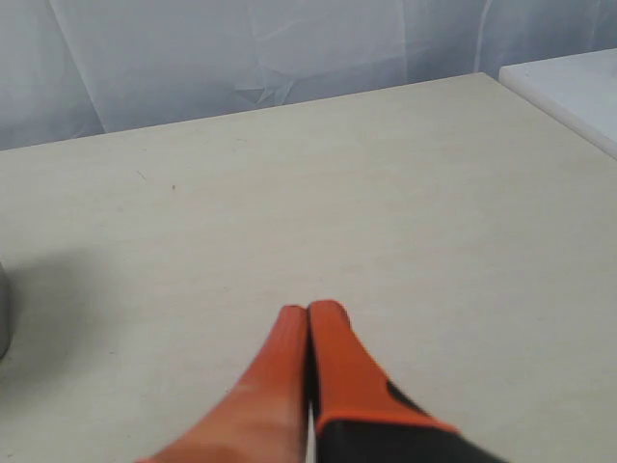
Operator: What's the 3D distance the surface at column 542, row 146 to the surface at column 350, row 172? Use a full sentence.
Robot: From the surface at column 542, row 146 to the surface at column 350, row 172 it is 20 cm.
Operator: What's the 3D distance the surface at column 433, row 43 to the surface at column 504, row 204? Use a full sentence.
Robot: From the surface at column 433, row 43 to the surface at column 504, row 204 it is 37 cm.
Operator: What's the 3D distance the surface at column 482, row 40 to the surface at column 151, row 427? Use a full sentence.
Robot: From the surface at column 482, row 40 to the surface at column 151, row 427 it is 69 cm.
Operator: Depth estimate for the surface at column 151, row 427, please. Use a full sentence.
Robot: From the lens, the surface at column 151, row 427 is about 29 cm away.
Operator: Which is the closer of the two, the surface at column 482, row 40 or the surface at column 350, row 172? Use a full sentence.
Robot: Checking the surface at column 482, row 40 against the surface at column 350, row 172, the one with less depth is the surface at column 350, row 172.
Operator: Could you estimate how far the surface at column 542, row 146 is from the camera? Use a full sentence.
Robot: Relative to the camera, the surface at column 542, row 146 sits at a depth of 51 cm.
